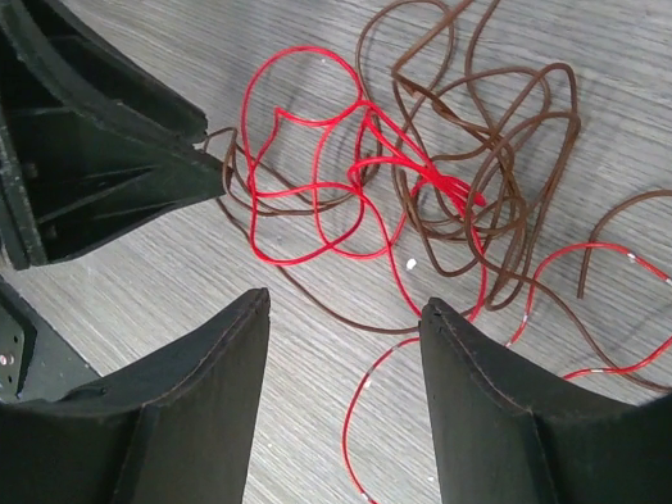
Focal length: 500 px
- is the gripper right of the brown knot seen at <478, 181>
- no
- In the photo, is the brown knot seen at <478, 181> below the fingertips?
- No.
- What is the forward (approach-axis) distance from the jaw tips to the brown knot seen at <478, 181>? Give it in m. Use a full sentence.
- The forward distance from the fingertips along the approach axis to the brown knot seen at <478, 181> is 0.05 metres.
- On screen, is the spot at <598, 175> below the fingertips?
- No.
